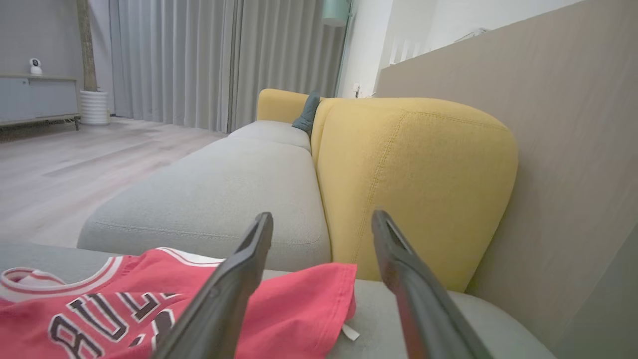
Can you tell how far the yellow backrest @ (413, 180) is from the camera (m)? Reply in plain English.

The depth is 0.440 m.

Which is the more distant of the point at (396, 281) and the point at (409, 142)? Reply in plain English.

The point at (409, 142).

How far away does the point at (483, 101) sit from the point where this was shot (m)? Reply in plain English.

That's 0.630 m.

how far away is the point at (128, 257) from the camera in this shot
(in m) Reply in plain English.

0.343 m.

